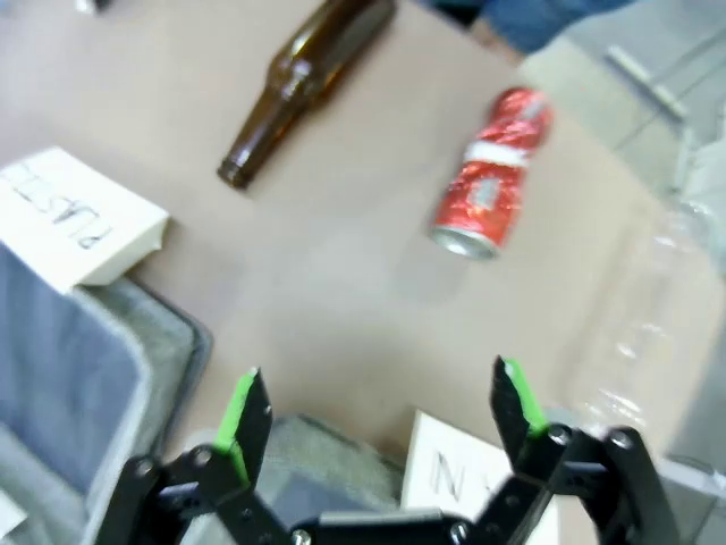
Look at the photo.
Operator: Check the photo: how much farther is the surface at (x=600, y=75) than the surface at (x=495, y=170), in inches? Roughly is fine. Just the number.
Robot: 40
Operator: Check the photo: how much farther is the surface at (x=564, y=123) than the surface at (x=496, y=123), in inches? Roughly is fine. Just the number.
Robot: 2
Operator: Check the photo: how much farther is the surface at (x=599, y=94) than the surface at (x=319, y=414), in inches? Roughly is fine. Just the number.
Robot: 39
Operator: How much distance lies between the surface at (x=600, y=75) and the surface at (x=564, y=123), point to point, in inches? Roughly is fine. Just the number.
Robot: 54
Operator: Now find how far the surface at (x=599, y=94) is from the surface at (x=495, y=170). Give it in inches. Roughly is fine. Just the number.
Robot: 56
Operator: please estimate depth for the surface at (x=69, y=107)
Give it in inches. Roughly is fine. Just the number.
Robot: 11
